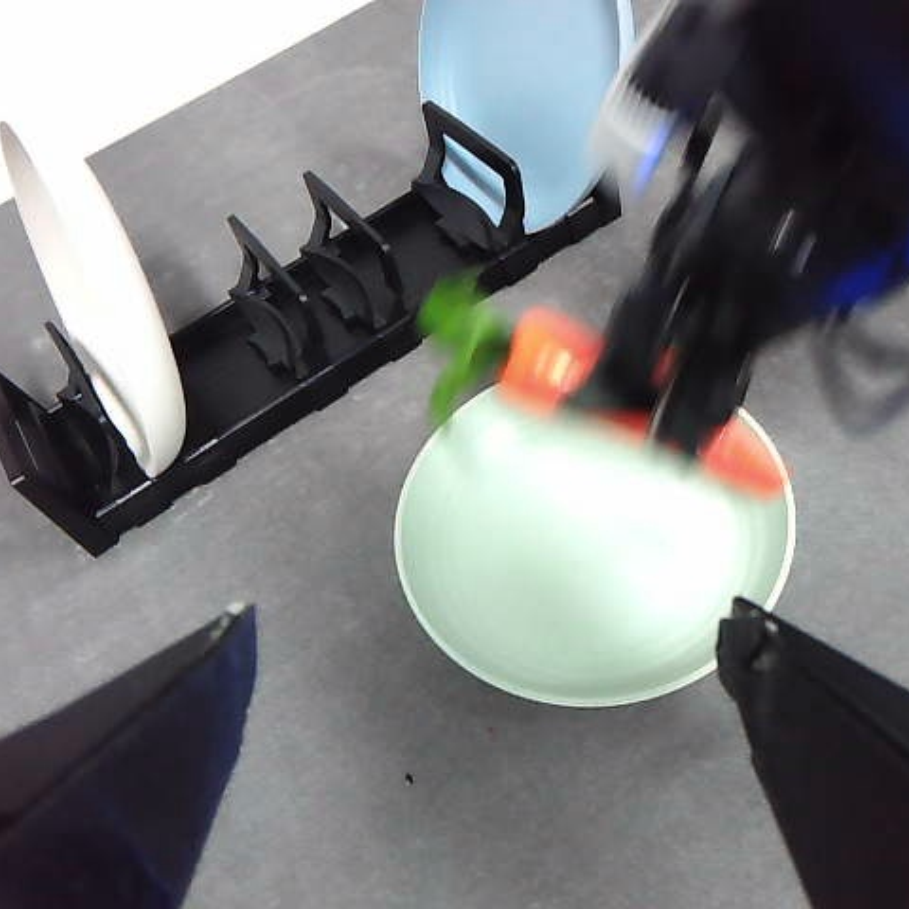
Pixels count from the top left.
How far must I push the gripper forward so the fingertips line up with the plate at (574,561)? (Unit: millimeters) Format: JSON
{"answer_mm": 285}

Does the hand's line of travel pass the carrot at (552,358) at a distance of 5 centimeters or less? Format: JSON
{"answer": true}

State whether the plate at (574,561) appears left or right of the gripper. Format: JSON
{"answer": "right"}

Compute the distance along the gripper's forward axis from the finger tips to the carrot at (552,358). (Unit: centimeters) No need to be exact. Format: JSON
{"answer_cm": 16}

